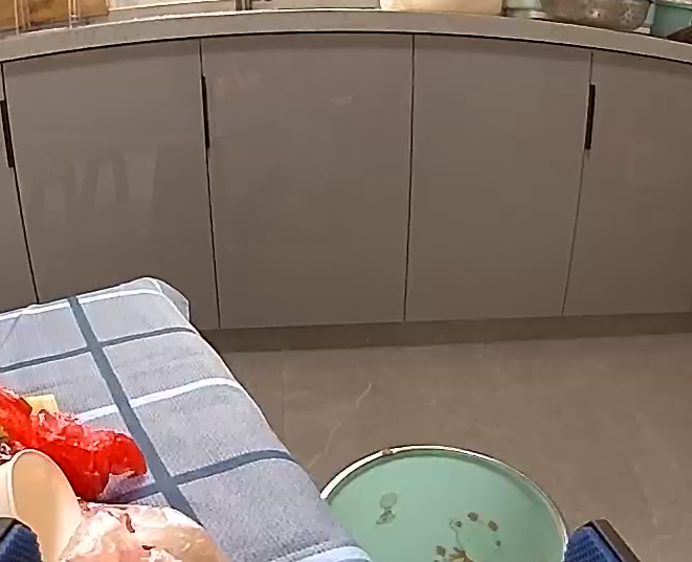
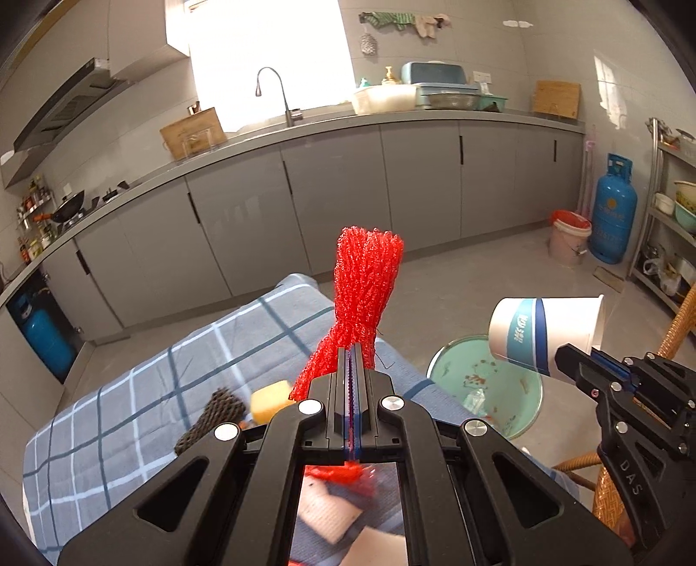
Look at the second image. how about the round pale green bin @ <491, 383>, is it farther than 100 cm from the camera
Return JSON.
{"estimate": false}
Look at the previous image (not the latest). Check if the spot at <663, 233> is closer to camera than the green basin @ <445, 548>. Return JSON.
{"estimate": false}
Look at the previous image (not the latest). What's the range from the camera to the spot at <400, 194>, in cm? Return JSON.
{"estimate_cm": 137}
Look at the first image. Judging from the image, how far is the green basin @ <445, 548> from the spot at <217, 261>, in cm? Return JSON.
{"estimate_cm": 91}
